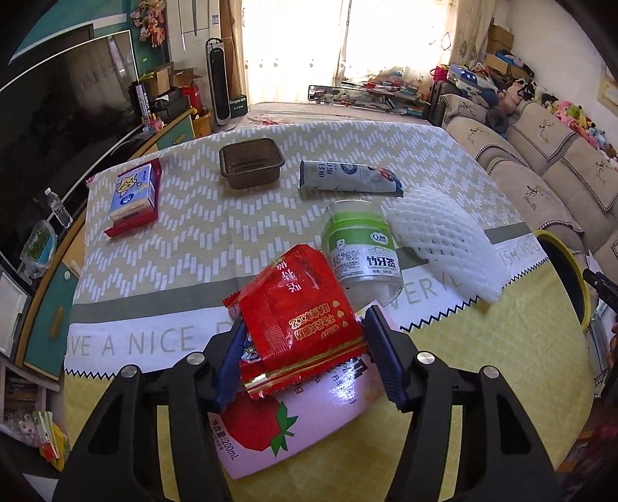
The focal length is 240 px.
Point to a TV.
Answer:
[58, 97]

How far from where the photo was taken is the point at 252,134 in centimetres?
28.7

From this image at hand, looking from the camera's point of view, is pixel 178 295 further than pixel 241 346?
Yes

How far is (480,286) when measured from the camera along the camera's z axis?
0.542 ft

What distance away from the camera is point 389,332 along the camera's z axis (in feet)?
0.292

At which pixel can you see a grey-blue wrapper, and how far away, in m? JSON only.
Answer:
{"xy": [347, 177], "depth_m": 0.235}

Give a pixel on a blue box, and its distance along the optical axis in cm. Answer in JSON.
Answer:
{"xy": [133, 195], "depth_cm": 20.3}

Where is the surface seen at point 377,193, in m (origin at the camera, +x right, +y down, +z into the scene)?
(0.080, -0.068, 0.255)

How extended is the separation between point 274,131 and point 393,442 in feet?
1.180

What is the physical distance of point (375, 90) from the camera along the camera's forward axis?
1.933 m

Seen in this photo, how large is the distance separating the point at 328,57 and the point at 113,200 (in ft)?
8.792

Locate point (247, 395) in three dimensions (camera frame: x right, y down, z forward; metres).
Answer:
(-0.028, 0.066, 0.095)

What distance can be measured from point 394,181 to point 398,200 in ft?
0.134

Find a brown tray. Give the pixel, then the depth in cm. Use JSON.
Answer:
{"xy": [251, 161], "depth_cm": 27.6}

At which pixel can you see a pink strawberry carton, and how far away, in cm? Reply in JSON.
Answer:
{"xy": [293, 420], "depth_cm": 9.1}

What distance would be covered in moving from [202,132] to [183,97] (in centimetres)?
40.9

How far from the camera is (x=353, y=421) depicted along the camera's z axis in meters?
0.121

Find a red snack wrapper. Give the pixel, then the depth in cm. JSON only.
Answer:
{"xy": [301, 316], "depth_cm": 10.4}

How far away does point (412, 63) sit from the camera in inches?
70.27

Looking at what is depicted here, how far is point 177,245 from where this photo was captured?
200 mm

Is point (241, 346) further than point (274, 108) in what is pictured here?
No

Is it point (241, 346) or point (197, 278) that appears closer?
point (241, 346)

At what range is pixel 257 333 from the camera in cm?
10.1
